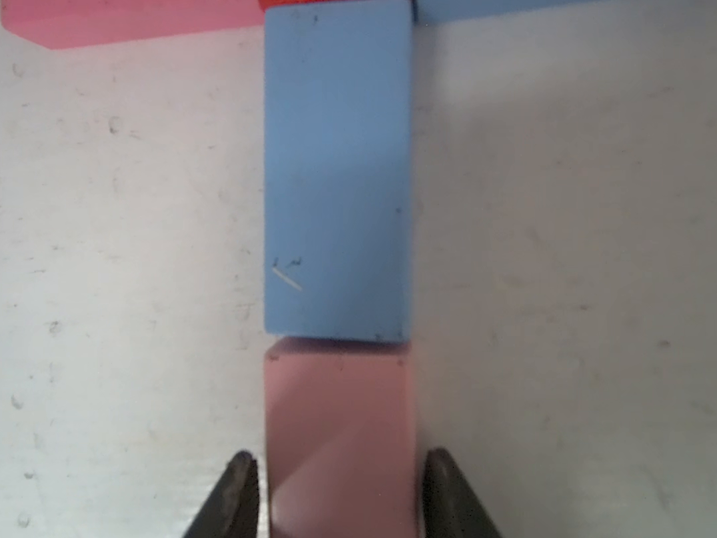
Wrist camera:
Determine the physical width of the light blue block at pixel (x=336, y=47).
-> 28 mm
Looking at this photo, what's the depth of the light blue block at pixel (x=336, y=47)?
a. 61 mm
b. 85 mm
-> b. 85 mm
